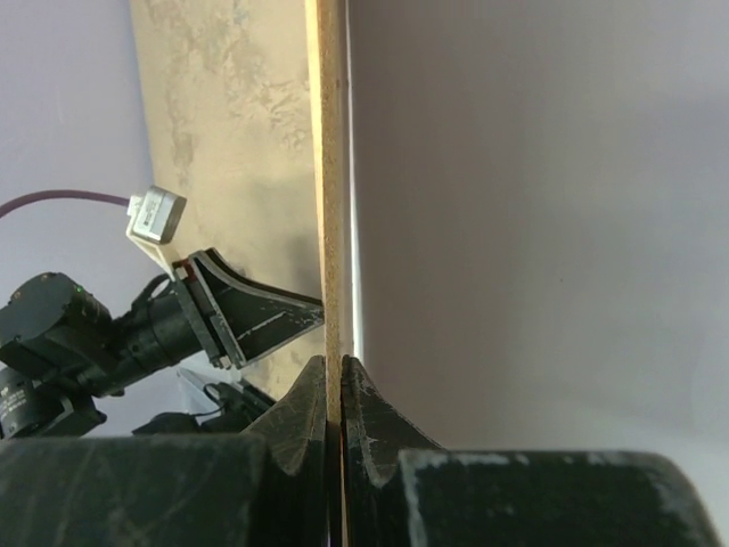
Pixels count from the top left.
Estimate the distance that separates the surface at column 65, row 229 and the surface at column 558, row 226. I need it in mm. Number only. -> 722
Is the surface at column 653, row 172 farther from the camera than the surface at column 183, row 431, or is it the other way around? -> surface at column 183, row 431
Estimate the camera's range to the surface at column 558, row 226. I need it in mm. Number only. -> 270
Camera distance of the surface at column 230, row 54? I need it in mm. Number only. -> 513
